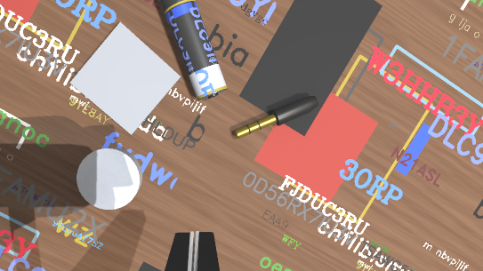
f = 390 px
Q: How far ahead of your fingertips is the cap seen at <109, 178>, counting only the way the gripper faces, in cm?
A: Approximately 8.7 cm.
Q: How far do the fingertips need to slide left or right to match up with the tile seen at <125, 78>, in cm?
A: Roughly 5.1 cm to the left for the tile seen at <125, 78>.
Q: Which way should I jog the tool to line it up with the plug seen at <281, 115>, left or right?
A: right
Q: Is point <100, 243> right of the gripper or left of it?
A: Going by the photo, left.
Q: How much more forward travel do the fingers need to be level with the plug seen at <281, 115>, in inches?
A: 5.0 in more.
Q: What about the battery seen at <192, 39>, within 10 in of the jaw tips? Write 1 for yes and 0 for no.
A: 1
